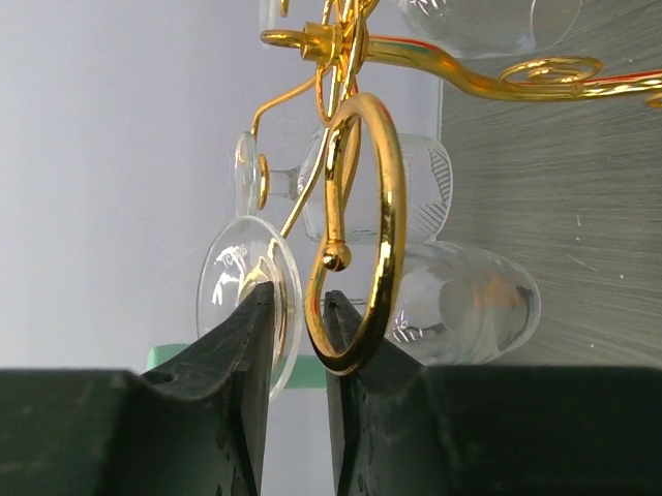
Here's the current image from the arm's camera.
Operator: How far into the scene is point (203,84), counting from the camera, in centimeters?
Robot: 62.6 centimeters
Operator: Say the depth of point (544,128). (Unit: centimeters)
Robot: 48.1 centimeters
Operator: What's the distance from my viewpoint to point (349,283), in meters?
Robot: 0.688 meters
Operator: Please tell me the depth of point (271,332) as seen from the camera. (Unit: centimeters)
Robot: 12.6 centimeters
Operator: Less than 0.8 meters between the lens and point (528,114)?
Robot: yes
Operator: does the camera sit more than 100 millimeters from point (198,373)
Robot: no
